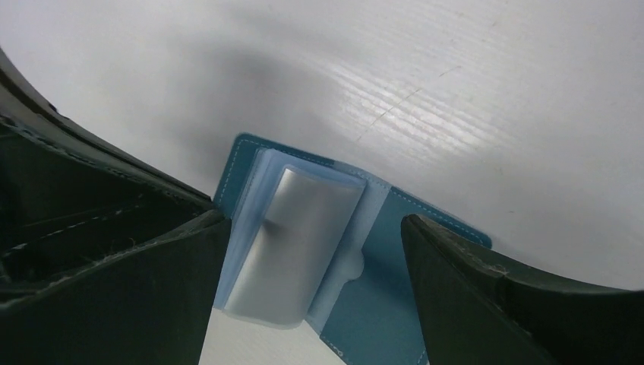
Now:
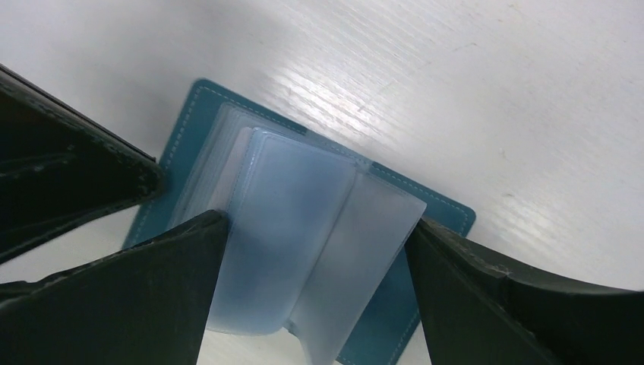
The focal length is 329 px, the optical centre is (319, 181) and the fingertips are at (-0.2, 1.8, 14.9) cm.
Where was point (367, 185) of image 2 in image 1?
[373, 201]
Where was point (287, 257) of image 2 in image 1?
[301, 257]
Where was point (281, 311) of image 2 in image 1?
[298, 306]
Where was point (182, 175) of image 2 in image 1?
[230, 210]
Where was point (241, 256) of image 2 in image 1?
[260, 260]
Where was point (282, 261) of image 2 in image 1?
[296, 261]
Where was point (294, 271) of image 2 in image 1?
[307, 271]
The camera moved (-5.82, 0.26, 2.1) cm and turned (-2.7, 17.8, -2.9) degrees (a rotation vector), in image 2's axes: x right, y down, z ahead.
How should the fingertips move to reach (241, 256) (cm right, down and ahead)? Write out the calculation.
In image 1: (260, 260)
Lens distortion: small
With the camera's turn undone = (260, 260) rotated by (2.7, -17.8, 2.9) degrees = (141, 246)
Parallax in x = 141 - 241 = -100 px
Pixels from centre = 141 - 319 = -178 px
Depth = (focal length * move right - pixels from centre * move ahead) / parallax = (329 * (-5.82) - (-178) * 2.1) / (-100) = (-1914.78 - (-373.8)) / (-100) = -1540.98 / (-100) = 15.4 cm
Right of the camera = (x - centre x) * depth / focal length = (241 - 319) * 15.4 / 329 = -3.7 cm
Down from the camera = (y - centre y) * depth / focal length = (256 - 181) * 15.4 / 329 = 3.5 cm
From the fingertips = (right, down, depth) - fingertips = (-3.7, 3.5, 15.4) - (-0.2, 1.8, 14.9) = (-3.5, 1.7, 0.5) cm
Between the fingers? maybe
